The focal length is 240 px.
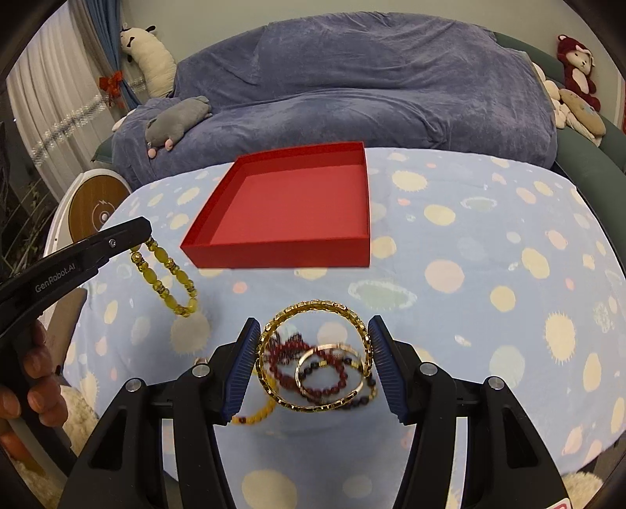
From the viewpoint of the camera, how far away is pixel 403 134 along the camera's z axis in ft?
2.46

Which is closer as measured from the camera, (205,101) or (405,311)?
(405,311)

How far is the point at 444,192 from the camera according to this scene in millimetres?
336

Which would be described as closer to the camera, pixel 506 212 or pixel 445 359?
pixel 445 359

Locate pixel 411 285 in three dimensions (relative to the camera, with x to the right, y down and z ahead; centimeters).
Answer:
(10.5, 2.3, 24.8)

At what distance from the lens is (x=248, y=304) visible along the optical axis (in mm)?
272

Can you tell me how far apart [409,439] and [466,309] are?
0.467 feet

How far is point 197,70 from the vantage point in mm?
1072

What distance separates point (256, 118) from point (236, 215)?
76.4 centimetres

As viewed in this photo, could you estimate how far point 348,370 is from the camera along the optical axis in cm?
20.6

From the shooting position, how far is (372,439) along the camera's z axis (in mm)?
162

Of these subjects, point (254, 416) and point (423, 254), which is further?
point (423, 254)

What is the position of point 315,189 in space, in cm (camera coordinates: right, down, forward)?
(0.2, -12.3, 38.8)

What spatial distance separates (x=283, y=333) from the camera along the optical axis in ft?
0.79

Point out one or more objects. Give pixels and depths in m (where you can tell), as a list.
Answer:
- gold chain bangle [317, 307]
- bracelet [166, 274]
- red box [282, 251]: 0.266 m

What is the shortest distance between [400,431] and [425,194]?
0.32 metres

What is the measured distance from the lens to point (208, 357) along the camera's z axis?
0.23 meters

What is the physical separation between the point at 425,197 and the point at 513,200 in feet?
0.57
